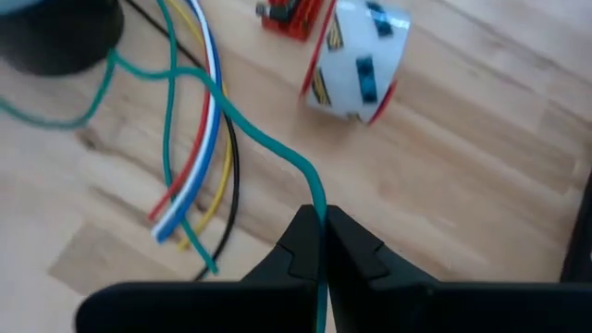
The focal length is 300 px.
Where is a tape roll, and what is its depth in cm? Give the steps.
Position in the image: (348, 87)
Opposite edges: (317, 45), (395, 71)
Size in the image = sqrt((395 - 317)^2 + (71 - 45)^2) = 82 px
Real size: about 5.3 cm
Distance = focal length * real size / size in the image = 300 * 5.3 / 82 = 19.4 cm
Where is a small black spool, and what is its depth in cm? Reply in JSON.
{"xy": [60, 33], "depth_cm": 21.3}
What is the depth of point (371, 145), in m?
0.268
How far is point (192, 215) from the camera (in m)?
0.240
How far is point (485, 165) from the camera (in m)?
0.274
